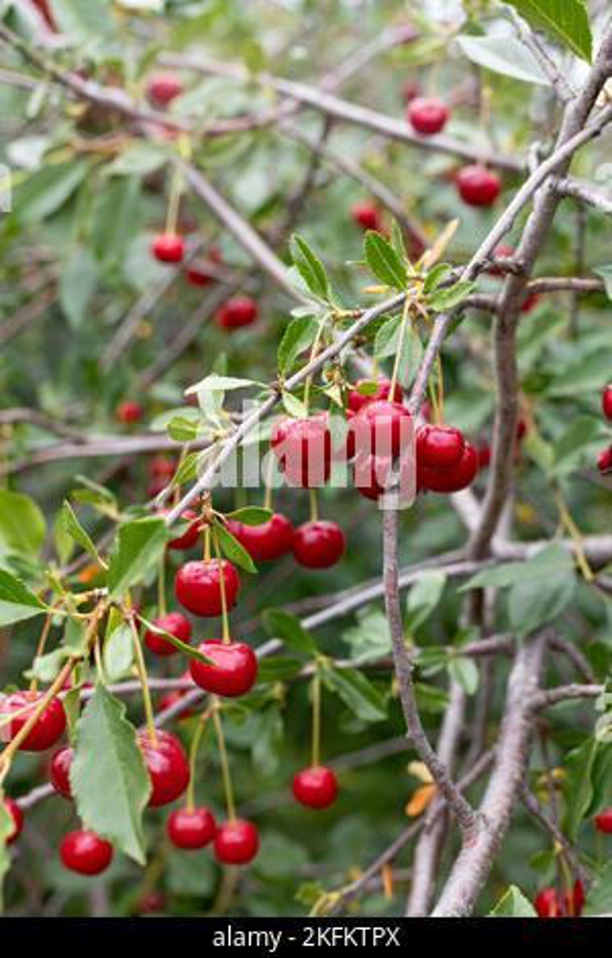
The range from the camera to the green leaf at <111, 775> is 41.8 centimeters.
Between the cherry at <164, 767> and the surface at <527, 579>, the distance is 18.0 centimeters.
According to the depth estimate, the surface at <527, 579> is 59.3 centimeters from the camera.
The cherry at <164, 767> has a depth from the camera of 45.8 centimeters.
